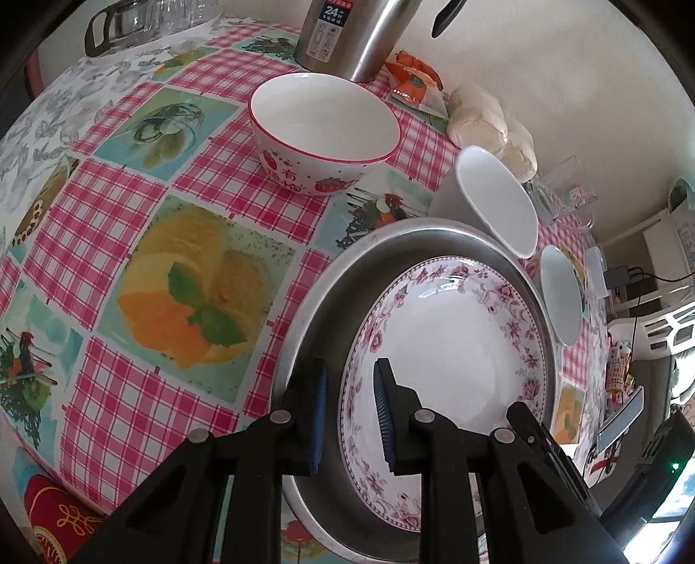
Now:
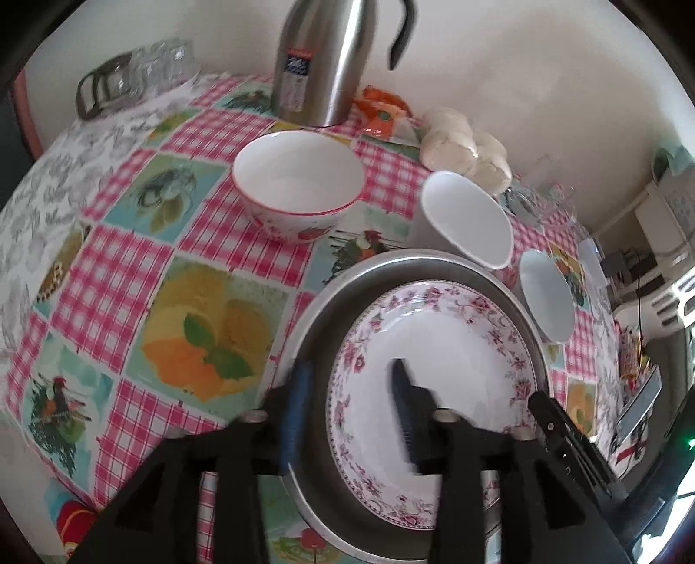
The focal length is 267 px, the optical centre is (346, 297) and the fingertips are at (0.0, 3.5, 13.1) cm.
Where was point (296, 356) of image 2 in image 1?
[307, 328]
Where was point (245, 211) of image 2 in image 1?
[255, 153]
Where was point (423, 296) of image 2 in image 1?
[452, 274]
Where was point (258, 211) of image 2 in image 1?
[275, 150]
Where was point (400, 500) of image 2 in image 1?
[401, 498]
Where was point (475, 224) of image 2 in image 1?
[500, 208]
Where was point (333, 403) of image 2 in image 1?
[347, 389]
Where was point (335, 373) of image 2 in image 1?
[354, 353]
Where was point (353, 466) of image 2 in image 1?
[358, 462]
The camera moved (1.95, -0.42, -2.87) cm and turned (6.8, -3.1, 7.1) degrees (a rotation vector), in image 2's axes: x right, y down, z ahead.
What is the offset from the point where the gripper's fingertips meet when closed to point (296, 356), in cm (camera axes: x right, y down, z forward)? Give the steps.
Same point in image 1: (307, 328)
Lens distortion: small
With the camera's turn undone = (307, 328) rotated by (-6.8, 3.1, -7.1) degrees = (327, 364)
Disparity in x = 327 - 296 = 31 px
Pixels from centre = 327 - 346 = -19 px
Depth = (focal length * move right - pixels from centre * move ahead) / disparity = (267 * 1.95 - (-19) * (-2.87)) / 31 = (520.65 - 54.53) / 31 = 466.12 / 31 = 15.0 cm
Right of the camera = (x - centre x) * depth / focal length = (296 - 346) * 15.0 / 267 = -2.8 cm
Down from the camera = (y - centre y) * depth / focal length = (356 - 297) * 15.0 / 267 = 3.3 cm
From the fingertips = (right, down, depth) - fingertips = (-2.8, 3.3, 15.0) - (0.0, 3.5, 13.1) = (-2.8, -0.2, 1.9) cm
Between the fingers? no
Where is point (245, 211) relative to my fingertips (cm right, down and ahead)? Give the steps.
Same point in image 1: (255, 153)
Lens distortion: too large to triangulate
Depth: about 20.1 cm
Right of the camera: about -8.4 cm
Down from the camera: about -7.2 cm
From the fingertips = (right, down, depth) - fingertips = (-8.4, -7.2, 20.1) - (0.0, 3.5, 13.1) = (-8.4, -10.7, 7.0) cm
Between the fingers? no
